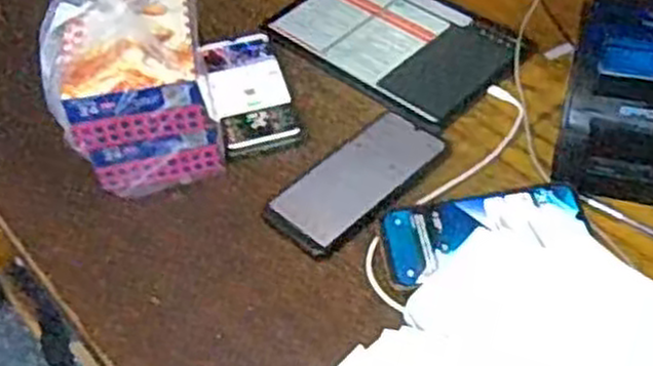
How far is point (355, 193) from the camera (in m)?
0.719
